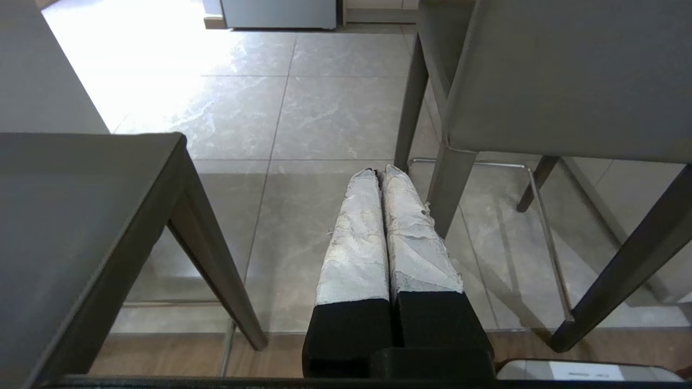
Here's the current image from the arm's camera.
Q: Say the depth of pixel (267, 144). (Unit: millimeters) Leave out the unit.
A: 1257
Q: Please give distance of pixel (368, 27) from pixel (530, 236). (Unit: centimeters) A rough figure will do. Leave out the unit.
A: 156
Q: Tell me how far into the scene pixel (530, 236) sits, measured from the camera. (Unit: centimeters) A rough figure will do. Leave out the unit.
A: 99
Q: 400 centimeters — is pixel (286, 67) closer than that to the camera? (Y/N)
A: Y
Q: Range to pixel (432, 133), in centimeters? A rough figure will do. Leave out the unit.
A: 133
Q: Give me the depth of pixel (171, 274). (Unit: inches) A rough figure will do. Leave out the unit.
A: 34
